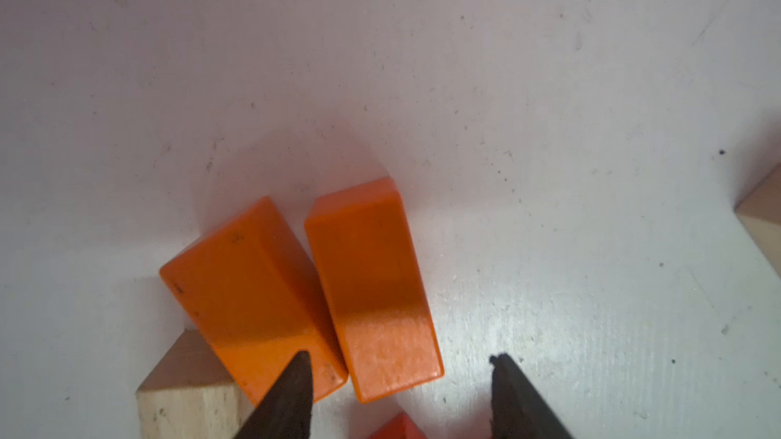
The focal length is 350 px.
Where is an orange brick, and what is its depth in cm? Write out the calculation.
Location: (243, 279)
Edges: (212, 232), (322, 397)
Span in pixels = √((322 − 212)² + (397 − 232)²) = 198 px
Physical span ≈ 5.9 cm
Distance from the camera = focal length × physical span / span in pixels = 350 × 5.9 / 198 = 10.4 cm
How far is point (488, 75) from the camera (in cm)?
13.1
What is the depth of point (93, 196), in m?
0.124
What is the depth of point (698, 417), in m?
0.163
